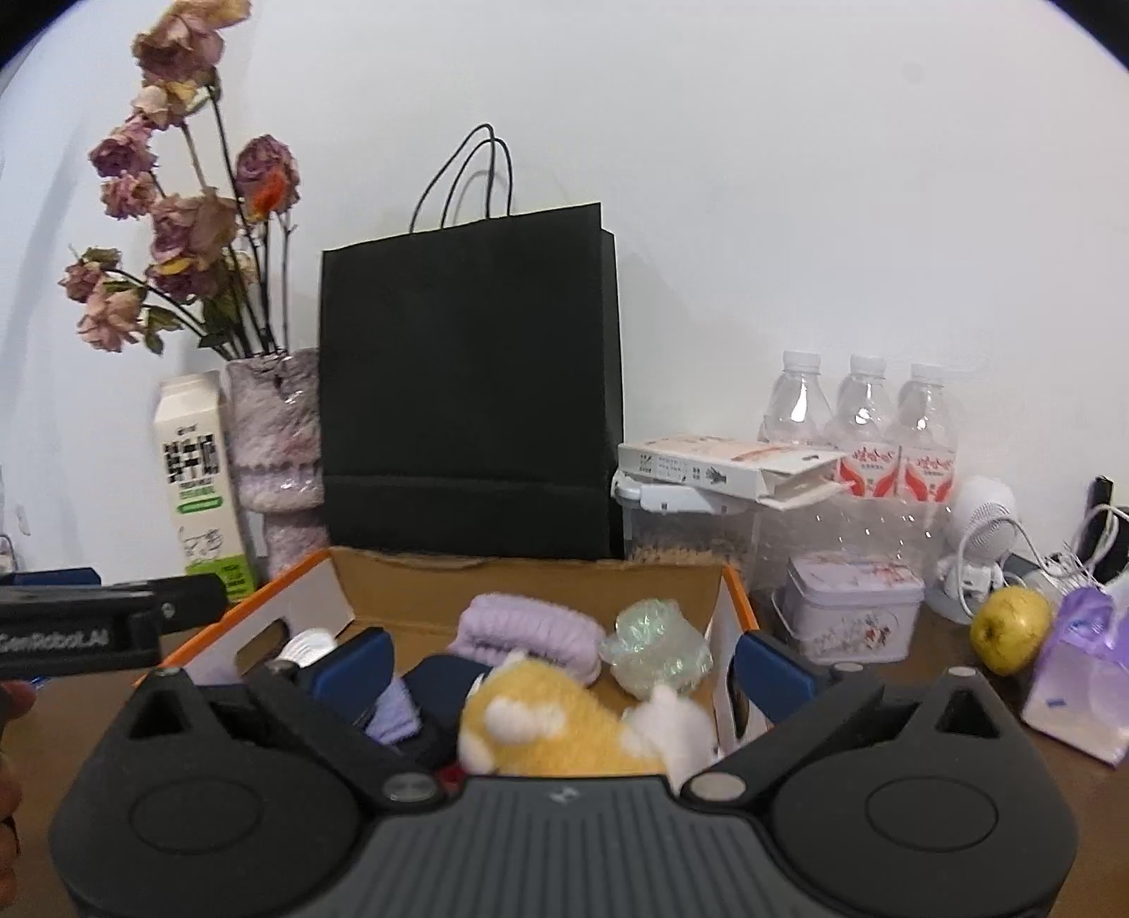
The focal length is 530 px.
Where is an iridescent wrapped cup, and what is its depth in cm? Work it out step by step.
Pixel: (660, 647)
Edges: (618, 683), (690, 623)
Size in pixels = sqrt((690 - 618)**2 + (683 - 623)**2) = 94 px
Physical size ~ 6.0 cm
Depth = focal length * physical size / size in pixels = 530 * 6.0 / 94 = 33.8 cm
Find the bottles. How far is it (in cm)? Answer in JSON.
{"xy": [861, 417], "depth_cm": 41.2}
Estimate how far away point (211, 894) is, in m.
0.03
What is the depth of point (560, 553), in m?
0.40
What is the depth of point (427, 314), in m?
0.38
